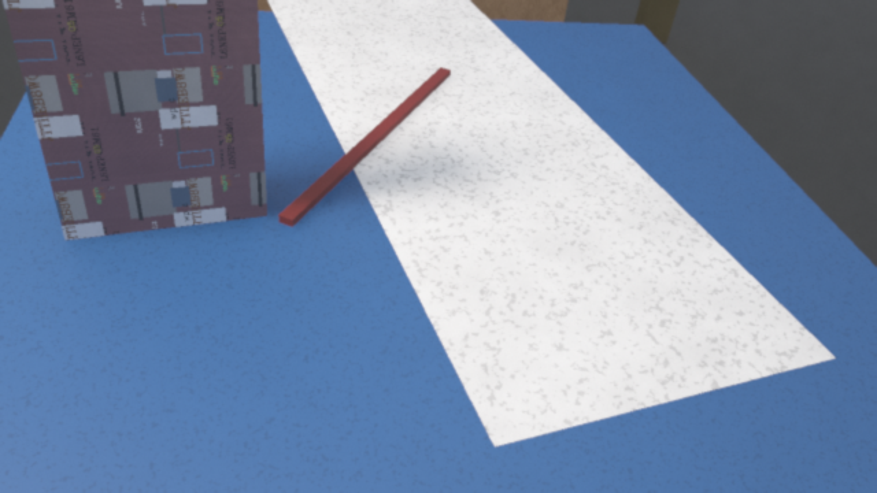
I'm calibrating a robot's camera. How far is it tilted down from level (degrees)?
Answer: 38 degrees.
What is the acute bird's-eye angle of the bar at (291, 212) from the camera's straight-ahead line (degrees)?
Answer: 18 degrees.
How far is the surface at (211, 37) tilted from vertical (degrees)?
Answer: 0 degrees.
